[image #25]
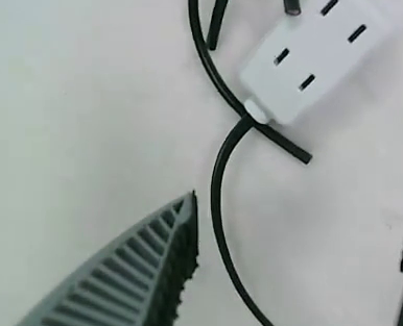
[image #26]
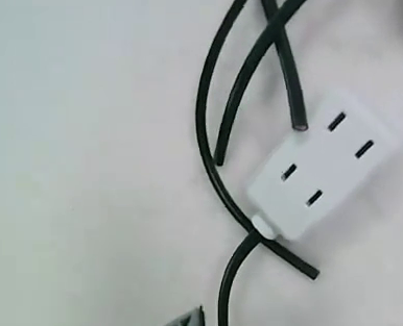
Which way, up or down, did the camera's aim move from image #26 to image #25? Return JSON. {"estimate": "down"}
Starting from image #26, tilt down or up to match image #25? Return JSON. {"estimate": "down"}
